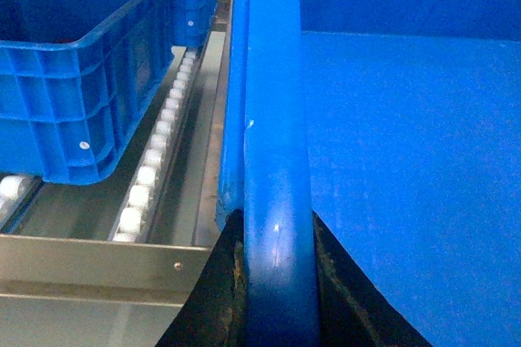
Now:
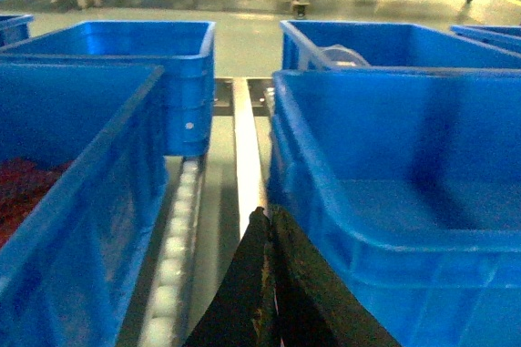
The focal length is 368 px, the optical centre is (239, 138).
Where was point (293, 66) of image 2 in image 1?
out of view
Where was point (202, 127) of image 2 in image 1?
[201, 26]
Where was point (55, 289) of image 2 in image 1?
[112, 62]
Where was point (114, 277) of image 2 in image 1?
[137, 93]
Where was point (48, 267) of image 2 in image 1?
[110, 47]
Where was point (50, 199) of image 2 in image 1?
[110, 17]
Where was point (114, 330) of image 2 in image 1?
[137, 118]
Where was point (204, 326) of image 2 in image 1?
on the gripper
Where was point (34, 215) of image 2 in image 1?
[104, 21]
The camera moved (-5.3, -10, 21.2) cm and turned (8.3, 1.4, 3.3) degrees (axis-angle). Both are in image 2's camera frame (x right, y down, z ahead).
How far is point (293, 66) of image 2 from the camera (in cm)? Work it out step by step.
Same point in image 1: out of view, so can't triangulate
Depth by eye ≈ 71.4 cm
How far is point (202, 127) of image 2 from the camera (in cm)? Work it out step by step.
Same point in image 1: (201, 26)
Lens distortion: small
Corrected for the turn = (201, 26) rotated by (-8.3, -1.4, -3.3) degrees = (189, 84)
Parallax in y = 84 - 127 = -43 px
Pixels from centre = 84 - 138 = -54 px
Depth = (focal length · move down - pixels from centre · move ahead) / parallax = (368 · (-10) - (-54) · 21.2) / (-43) = (-3680 - (-1144.8)) / (-43) = -2535.2 / (-43) = 59.0 cm
